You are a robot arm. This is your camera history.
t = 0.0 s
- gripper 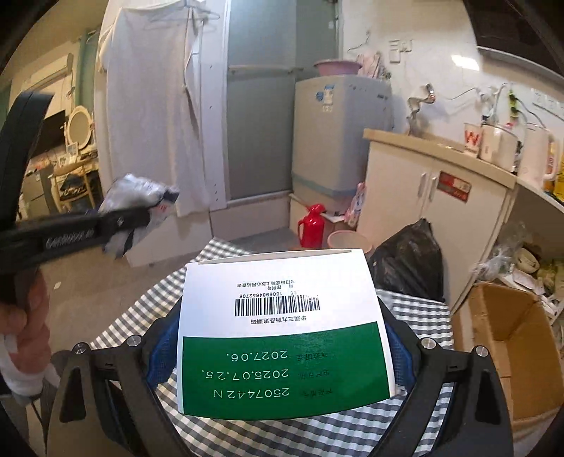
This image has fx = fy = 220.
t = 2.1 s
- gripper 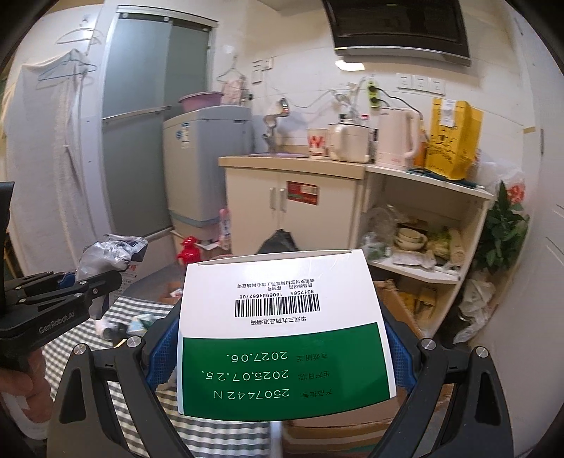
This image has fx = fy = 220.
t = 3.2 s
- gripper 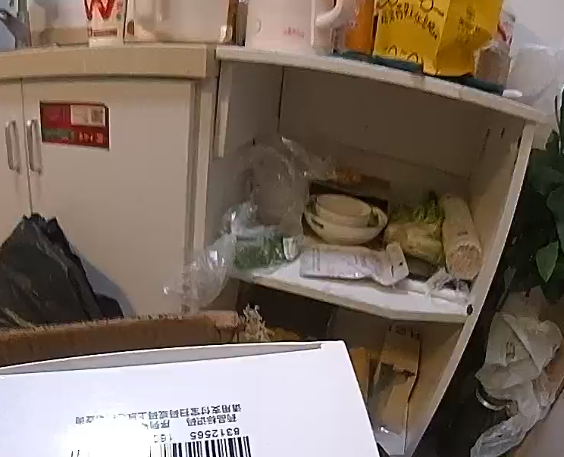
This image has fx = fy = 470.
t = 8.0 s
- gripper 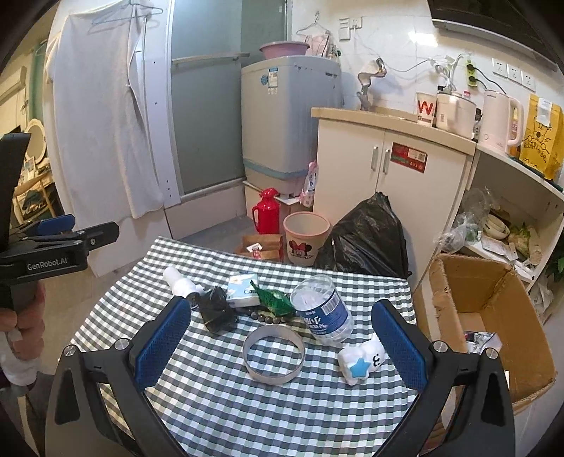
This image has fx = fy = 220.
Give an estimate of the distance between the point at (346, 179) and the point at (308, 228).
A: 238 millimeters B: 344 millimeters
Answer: B: 344 millimeters
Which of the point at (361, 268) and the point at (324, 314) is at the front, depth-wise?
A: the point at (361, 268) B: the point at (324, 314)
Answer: B: the point at (324, 314)
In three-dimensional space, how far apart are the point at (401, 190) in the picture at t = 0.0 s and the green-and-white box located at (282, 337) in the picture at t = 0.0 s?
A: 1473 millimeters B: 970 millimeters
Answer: B: 970 millimeters
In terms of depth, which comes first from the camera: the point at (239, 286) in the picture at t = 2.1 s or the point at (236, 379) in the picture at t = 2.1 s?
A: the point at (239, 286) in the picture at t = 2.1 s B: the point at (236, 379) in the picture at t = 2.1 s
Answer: B: the point at (236, 379) in the picture at t = 2.1 s
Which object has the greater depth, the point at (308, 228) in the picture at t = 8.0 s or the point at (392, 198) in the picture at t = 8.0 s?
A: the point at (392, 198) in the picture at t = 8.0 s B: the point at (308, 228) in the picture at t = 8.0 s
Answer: B: the point at (308, 228) in the picture at t = 8.0 s
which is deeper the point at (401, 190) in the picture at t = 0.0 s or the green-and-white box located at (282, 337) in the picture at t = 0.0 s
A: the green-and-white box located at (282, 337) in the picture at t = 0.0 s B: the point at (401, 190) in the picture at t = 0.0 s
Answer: B: the point at (401, 190) in the picture at t = 0.0 s
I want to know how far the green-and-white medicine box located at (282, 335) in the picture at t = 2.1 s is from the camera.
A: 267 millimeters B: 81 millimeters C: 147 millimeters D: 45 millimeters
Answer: B: 81 millimeters
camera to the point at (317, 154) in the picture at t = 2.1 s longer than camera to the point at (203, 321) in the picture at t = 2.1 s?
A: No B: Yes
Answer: B: Yes
